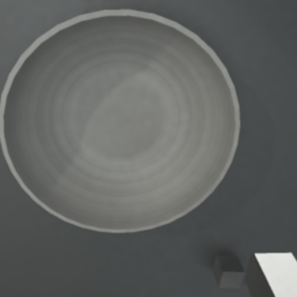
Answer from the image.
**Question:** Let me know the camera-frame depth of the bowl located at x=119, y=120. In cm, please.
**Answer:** Estimated at 23.5 cm.

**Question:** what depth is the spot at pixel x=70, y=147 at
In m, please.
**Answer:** Looks like 0.238 m.

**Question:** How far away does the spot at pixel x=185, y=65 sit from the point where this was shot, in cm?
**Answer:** Roughly 20.7 cm from the viewpoint.

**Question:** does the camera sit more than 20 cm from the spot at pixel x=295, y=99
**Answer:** Yes.

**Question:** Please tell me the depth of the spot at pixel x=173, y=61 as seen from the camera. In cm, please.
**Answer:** Estimated at 20.9 cm.

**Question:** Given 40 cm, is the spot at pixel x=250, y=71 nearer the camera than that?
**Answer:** Yes.

